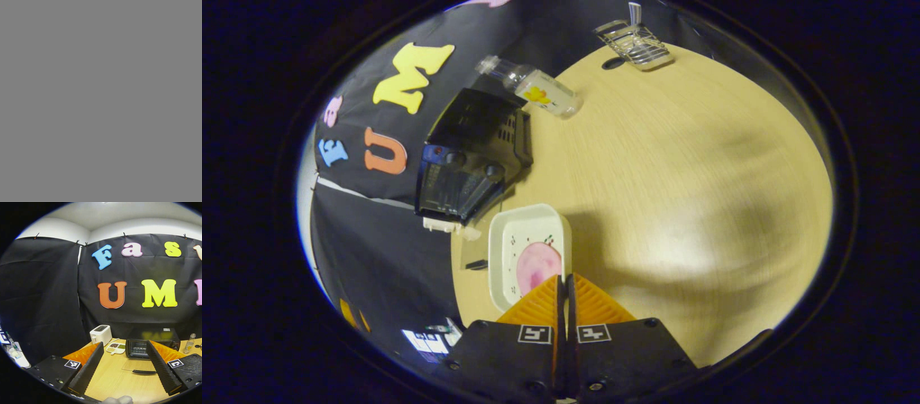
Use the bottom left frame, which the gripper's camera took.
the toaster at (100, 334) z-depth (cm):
65
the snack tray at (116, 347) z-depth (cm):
62
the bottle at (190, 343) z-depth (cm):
30
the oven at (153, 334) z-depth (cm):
46
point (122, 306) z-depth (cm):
84
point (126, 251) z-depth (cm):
80
